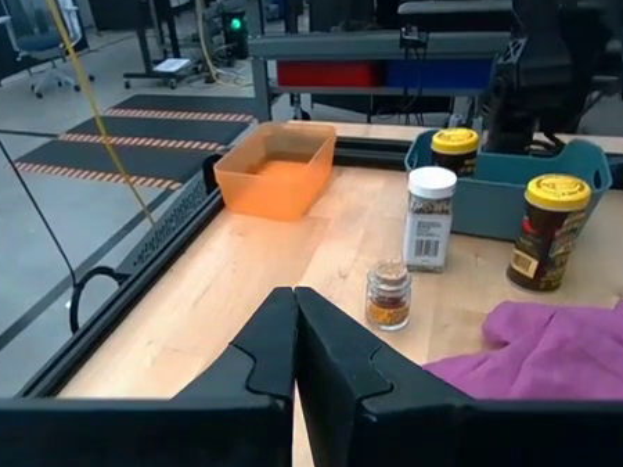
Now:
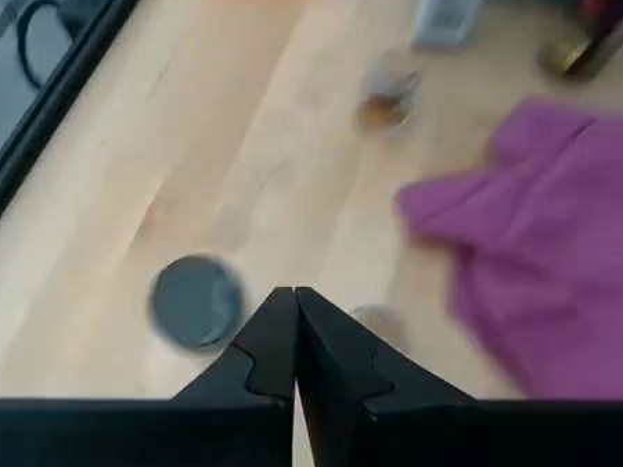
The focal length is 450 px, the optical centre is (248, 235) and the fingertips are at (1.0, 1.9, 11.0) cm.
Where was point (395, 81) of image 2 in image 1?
[391, 282]
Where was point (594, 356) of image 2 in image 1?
out of view
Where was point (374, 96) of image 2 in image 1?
[380, 297]
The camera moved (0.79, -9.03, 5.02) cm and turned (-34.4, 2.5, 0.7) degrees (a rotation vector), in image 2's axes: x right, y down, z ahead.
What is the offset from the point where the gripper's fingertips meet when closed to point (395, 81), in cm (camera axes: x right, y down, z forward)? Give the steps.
Same point in image 1: (391, 282)
Lens distortion: small
Corrected for the turn = (391, 282) rotated by (34.4, -2.5, -0.7) degrees = (385, -9)
Parallax in y = -9 − 81 = -90 px
Pixels from centre = -9 − 235 = -244 px
Depth = (focal length × move down − pixels from centre × move ahead) ÷ parallax = (450 × (-9.03) − (-244) × 5.02) ÷ (-90) = (-4063.5 − (-1224.88)) ÷ (-90) = -2838.62 ÷ (-90) = 31.5 cm
Right of the camera = (x − centre x) × depth ÷ focal length = (395 − 248) × 31.5 ÷ 450 = 10.3 cm
Down from the camera = (y − centre y) × depth ÷ focal length = (81 − 235) × 31.5 ÷ 450 = -10.8 cm
Offset = (right, down, depth) − fingertips = (10.3, -10.8, 31.5) − (1.0, 1.9, 11.0) = (9.3, -12.7, 20.5) cm
Between the fingers? no
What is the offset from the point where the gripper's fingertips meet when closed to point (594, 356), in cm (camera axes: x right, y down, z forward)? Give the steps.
Same point in image 1: out of view, so can't triangulate
Estimated depth ≈ 26.7 cm
Right of the camera ≈ 20.8 cm
Down from the camera ≈ 7.3 cm
Offset = (right, down, depth) − fingertips = (20.8, 7.3, 26.7) − (1.0, 1.9, 11.0) = (19.8, 5.4, 15.7) cm
Between the fingers? no
